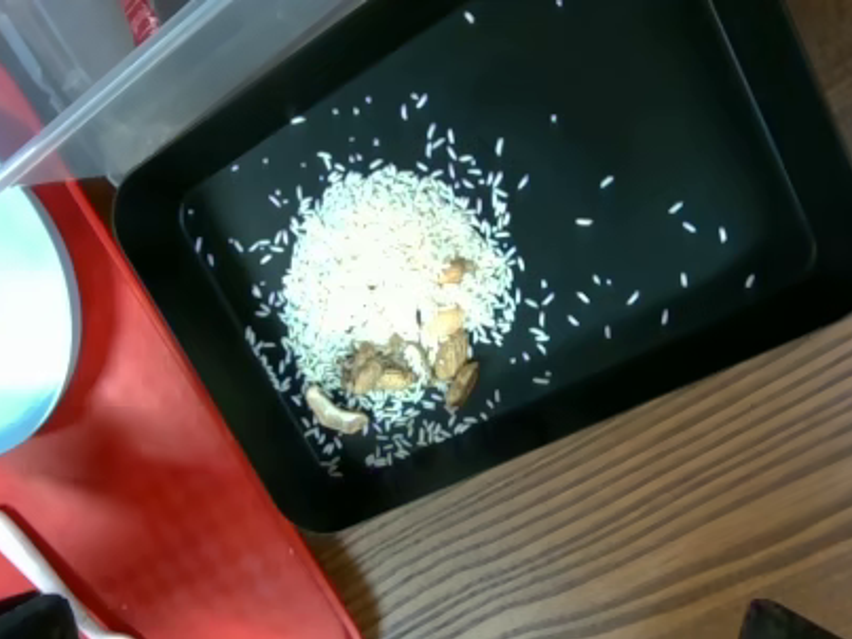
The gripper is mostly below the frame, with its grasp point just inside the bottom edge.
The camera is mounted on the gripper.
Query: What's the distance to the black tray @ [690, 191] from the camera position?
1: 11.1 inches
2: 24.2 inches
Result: 1: 11.1 inches
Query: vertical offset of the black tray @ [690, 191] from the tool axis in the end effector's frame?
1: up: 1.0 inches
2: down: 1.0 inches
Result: 1: up: 1.0 inches
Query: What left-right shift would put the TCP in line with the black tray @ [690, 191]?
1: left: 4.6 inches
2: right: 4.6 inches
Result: 2: right: 4.6 inches
